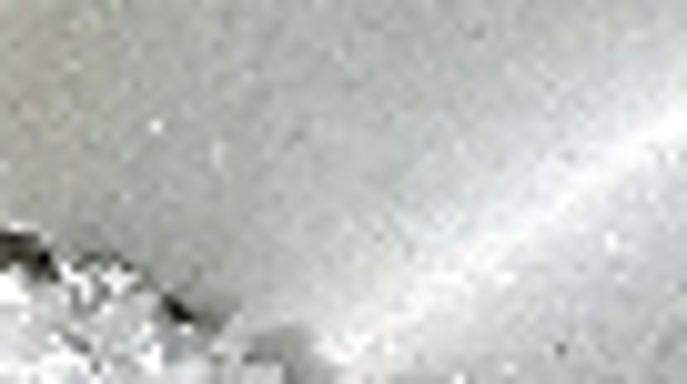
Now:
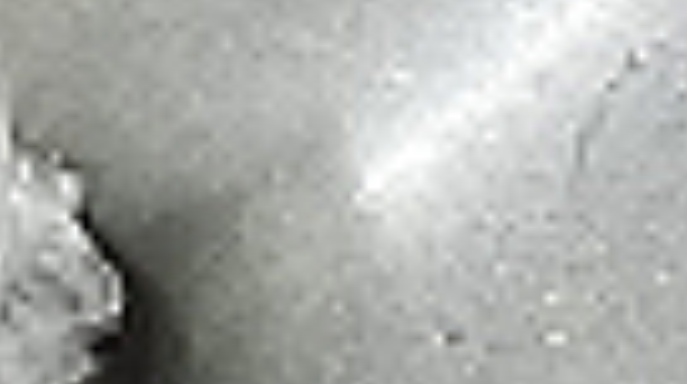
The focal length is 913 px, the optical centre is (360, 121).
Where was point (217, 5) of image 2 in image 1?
[342, 190]
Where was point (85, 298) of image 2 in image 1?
out of view
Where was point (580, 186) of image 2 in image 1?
out of view
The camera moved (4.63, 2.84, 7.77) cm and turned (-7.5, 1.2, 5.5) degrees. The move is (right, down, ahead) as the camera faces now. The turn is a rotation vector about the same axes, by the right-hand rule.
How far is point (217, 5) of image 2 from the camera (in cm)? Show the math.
Match in image 1: (342, 190)
Lens distortion: small
Corrected for the turn = (342, 190) rotated by (7.5, -1.2, -5.5) degrees = (324, 73)
Disparity in x = 324 − 217 = 107 px
Pixels from centre = 324 − 360 = -36 px
Depth = (focal length × move right − pixels from centre × move ahead) / disparity = (913 × 4.63 − (-36) × 7.77) / 107 = (4227.19 − (-279.72)) / 107 = 4506.91 / 107 = 42.1 cm
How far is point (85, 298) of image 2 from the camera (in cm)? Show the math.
Match in image 1: out of view, so can't triangulate
Estimated depth ≈ 39.6 cm
